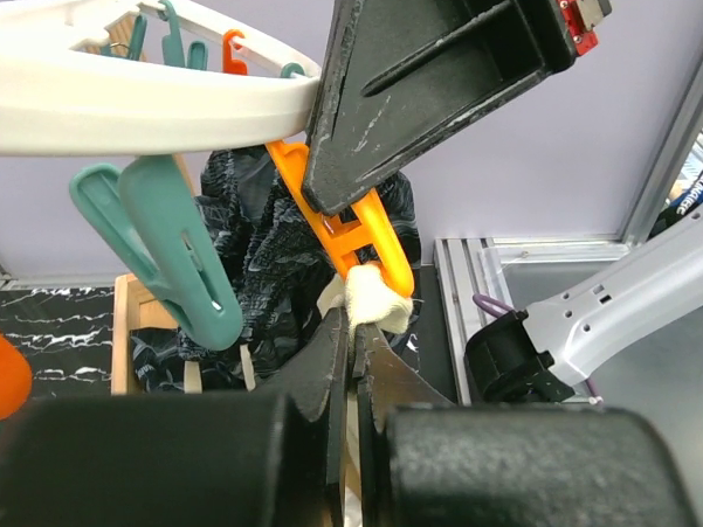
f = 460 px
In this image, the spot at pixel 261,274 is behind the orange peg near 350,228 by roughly 13.7 cm.
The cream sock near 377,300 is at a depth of 13.7 cm.
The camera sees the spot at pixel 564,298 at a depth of 37.6 cm.
